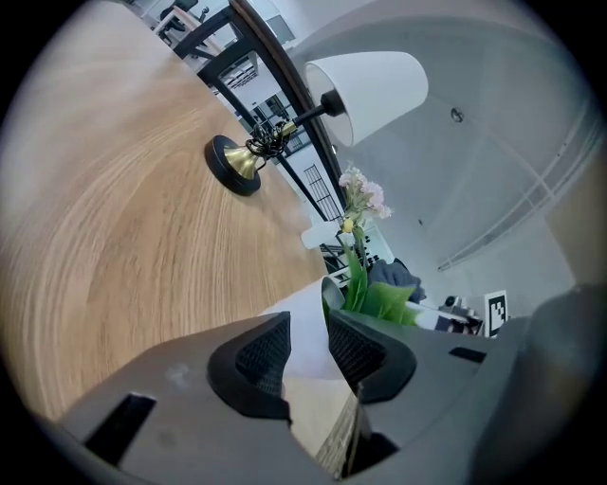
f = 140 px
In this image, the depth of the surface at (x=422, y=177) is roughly 273 cm.
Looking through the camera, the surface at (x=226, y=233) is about 18 cm away.
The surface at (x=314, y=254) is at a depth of 51 cm.
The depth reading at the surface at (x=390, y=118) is 17 cm.
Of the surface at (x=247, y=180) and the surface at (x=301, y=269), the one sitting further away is the surface at (x=301, y=269).
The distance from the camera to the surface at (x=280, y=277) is 25 cm.
